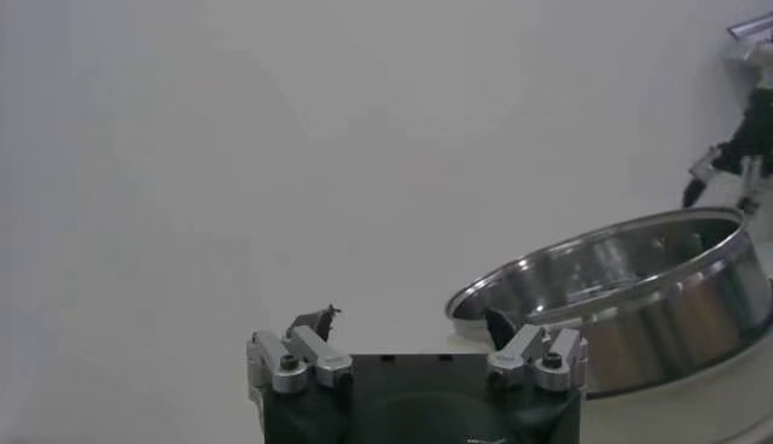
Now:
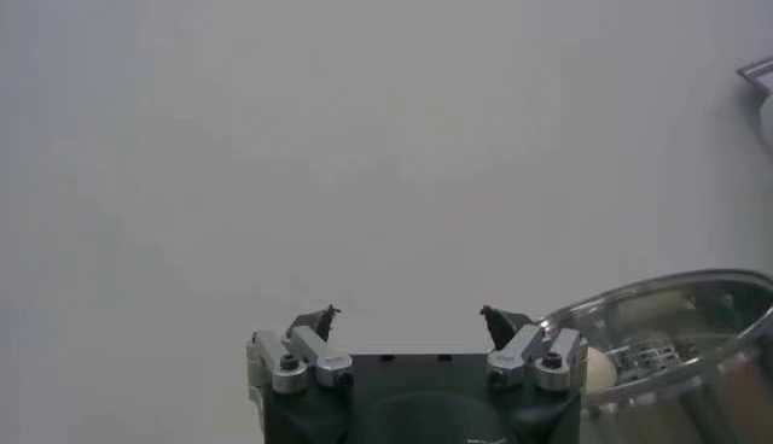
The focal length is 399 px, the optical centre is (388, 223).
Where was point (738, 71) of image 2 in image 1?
[728, 30]
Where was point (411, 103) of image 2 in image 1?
[400, 46]
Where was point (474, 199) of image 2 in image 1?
[459, 148]
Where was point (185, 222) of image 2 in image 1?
[166, 160]
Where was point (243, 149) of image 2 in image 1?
[225, 86]
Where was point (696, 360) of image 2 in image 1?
[656, 277]
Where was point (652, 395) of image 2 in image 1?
[614, 309]
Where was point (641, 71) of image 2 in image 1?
[635, 25]
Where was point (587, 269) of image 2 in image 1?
[567, 222]
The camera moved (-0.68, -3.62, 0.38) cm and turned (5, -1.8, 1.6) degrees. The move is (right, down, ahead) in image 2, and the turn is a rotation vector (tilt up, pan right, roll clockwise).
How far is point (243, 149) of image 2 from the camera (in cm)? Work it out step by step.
In image 1: (225, 86)
Lens distortion: small
Corrected for the turn = (225, 86) rotated by (-5, 1.8, -1.6) degrees = (240, 129)
Disparity in y = 129 - 149 = -20 px
Pixels from centre = 129 - 223 = -94 px
Depth = (focal length * move down - pixels from centre * move ahead) / disparity = (399 * (-3.62) - (-94) * 0.38) / (-20) = (-1444.38 - (-35.72)) / (-20) = -1408.66 / (-20) = 70.4 cm
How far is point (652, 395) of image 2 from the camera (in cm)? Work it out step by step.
In image 1: (614, 309)
Lens distortion: small
Corrected for the turn = (614, 309) rotated by (-5, 1.8, -1.6) degrees = (639, 341)
Disparity in y = 341 - 395 = -54 px
Pixels from centre = 341 - 223 = 118 px
Depth = (focal length * move down - pixels from centre * move ahead) / disparity = (399 * (-3.62) - 118 * 0.38) / (-54) = (-1444.38 - 44.84) / (-54) = -1489.22 / (-54) = 27.6 cm
